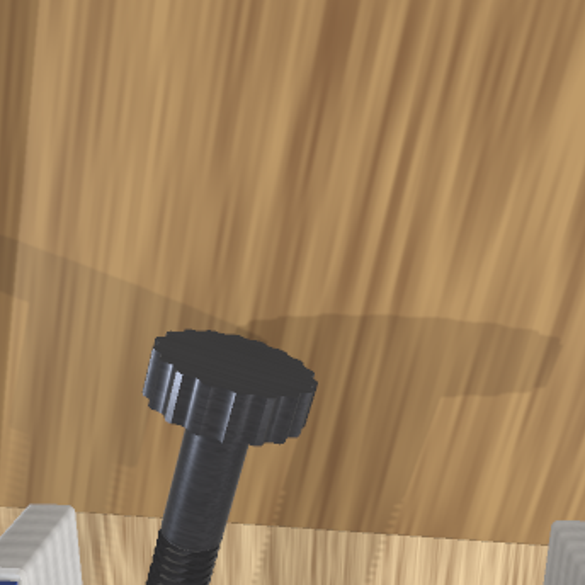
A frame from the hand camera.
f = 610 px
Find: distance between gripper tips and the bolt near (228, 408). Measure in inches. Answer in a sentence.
Right now, the bolt near (228, 408) is 1.7 in from the gripper tips.
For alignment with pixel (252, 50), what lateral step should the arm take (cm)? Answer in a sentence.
The horizontal offset in the image from the tool tip to pixel (252, 50) is 1.6 cm left.
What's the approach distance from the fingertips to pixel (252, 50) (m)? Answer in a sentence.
Along the gripper's pointing direction, pixel (252, 50) lies ahead of the fingertips by 0.075 m.
